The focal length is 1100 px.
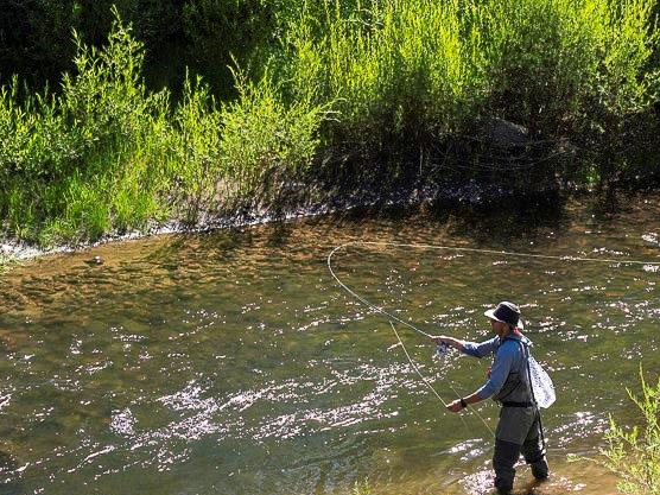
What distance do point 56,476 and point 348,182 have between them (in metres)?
8.38

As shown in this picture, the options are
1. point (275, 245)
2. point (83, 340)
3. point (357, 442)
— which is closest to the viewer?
point (357, 442)

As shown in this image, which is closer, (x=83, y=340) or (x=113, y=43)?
(x=83, y=340)

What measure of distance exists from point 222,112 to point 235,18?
2850 mm

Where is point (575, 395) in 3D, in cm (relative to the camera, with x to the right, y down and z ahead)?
(253, 153, 1117)

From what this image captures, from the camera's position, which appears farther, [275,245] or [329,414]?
[275,245]

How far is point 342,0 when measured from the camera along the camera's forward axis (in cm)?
1929

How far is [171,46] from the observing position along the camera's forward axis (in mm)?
20587

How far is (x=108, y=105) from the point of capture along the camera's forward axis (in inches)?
683

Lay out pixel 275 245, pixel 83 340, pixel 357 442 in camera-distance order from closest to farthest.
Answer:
pixel 357 442
pixel 83 340
pixel 275 245

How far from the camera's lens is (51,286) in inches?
579

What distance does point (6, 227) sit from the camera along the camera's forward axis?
16123mm

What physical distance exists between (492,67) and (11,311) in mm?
8350

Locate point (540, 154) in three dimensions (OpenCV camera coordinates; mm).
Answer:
(3471, -1528, 18006)

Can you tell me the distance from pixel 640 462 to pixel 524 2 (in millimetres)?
10867

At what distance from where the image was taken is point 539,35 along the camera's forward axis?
17.3m

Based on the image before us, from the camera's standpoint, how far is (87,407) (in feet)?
38.1

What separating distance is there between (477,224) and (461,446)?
20.8 feet

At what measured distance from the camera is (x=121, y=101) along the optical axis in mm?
17462

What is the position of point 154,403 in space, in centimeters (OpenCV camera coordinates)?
(-182, 162, 1161)

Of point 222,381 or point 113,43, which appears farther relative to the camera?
point 113,43

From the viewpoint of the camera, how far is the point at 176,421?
1124 cm

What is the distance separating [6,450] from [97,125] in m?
7.48
